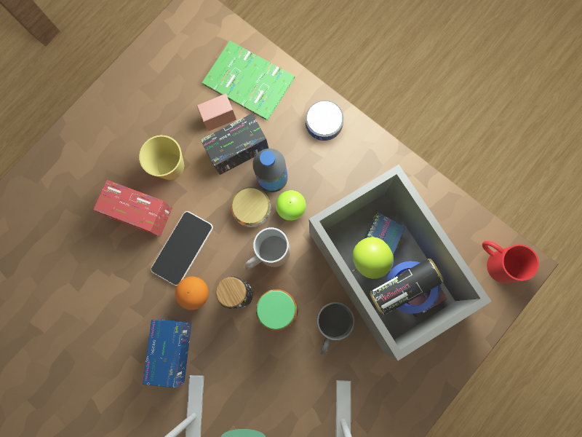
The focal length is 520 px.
Measured point to point, point (353,240) and the jar near (234,293) are 29.3 centimetres apart.
A straight line from point (354,284) to point (102,434) would be 61.7 centimetres long.
In this photo, of point (249,186) and the jar near (234,293), the more distant one is point (249,186).
The vector from the mug near (270,248) to the cup near (162,157) has a length of 32.3 centimetres.
From the lens, the mug near (270,248) is about 113.1 centimetres away.
